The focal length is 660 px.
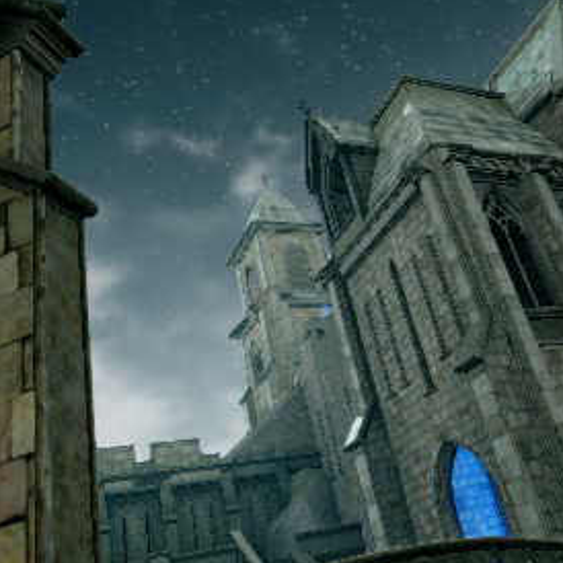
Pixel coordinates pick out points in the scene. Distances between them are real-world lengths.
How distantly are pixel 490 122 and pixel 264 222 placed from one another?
23.9m

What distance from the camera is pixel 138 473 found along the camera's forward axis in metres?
30.1

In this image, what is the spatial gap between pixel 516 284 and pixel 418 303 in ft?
28.0

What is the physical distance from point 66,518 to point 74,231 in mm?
2569

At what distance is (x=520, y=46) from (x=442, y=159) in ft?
41.9

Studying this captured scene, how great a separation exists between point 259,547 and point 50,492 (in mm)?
28023

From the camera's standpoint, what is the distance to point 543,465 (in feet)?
49.4

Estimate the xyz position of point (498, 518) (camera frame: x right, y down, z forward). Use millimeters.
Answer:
(7244, 7798, 21677)

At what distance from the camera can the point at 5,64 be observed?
684 cm

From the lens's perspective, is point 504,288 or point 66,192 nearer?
point 66,192

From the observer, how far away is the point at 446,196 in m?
18.6

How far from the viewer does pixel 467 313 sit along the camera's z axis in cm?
1737

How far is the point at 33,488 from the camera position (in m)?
4.79

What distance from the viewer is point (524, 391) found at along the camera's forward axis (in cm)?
1579

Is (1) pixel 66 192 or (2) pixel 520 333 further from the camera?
(2) pixel 520 333

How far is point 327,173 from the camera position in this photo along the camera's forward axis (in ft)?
85.7

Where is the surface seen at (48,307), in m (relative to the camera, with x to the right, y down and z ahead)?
(-1.86, 0.19, 5.45)

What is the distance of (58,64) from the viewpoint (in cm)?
728

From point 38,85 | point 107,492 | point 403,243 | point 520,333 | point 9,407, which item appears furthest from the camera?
point 107,492

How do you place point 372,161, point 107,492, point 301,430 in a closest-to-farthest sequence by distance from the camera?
1. point 372,161
2. point 107,492
3. point 301,430

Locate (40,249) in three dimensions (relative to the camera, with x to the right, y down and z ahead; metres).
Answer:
(-1.98, -0.28, 5.58)

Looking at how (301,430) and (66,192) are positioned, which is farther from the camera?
(301,430)

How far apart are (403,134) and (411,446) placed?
1053cm
